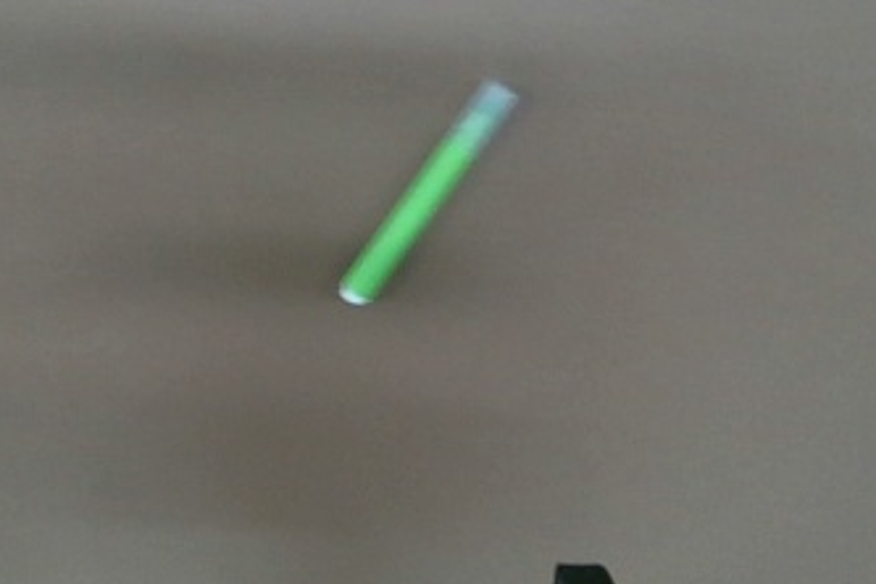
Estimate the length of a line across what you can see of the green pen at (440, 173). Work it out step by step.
True size ≈ 13.1 cm
Opposite edges: (349, 300), (504, 87)
Size in the image = √((504 − 349)² + (300 − 87)²) = 263 px
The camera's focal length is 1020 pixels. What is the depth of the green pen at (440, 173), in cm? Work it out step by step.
Depth = focal length × true size ÷ size in the image = 1020 × 13.1 ÷ 263 = 50.8 cm
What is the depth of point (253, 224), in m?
0.51
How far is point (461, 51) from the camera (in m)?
0.48
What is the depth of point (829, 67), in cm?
48.0
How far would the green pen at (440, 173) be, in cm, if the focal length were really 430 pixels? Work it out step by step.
Depth = focal length × true size ÷ size in the image = 430 × 13.1 ÷ 263 = 21.4 cm
